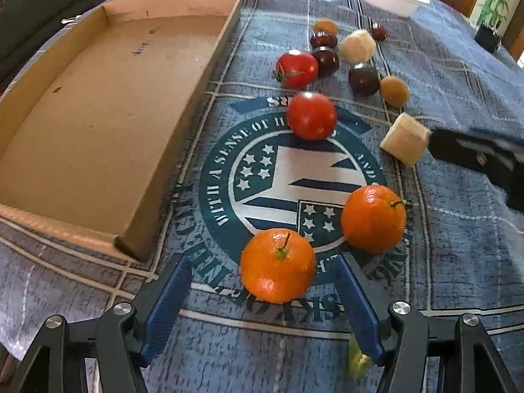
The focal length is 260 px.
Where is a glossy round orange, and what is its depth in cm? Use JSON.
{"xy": [277, 265], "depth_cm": 10.1}
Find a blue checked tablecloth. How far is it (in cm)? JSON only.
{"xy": [462, 83], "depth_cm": 23.3}
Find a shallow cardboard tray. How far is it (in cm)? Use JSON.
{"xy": [87, 116], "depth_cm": 17.1}
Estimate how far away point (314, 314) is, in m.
0.115
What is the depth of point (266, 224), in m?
0.139
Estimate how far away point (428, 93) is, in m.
0.208
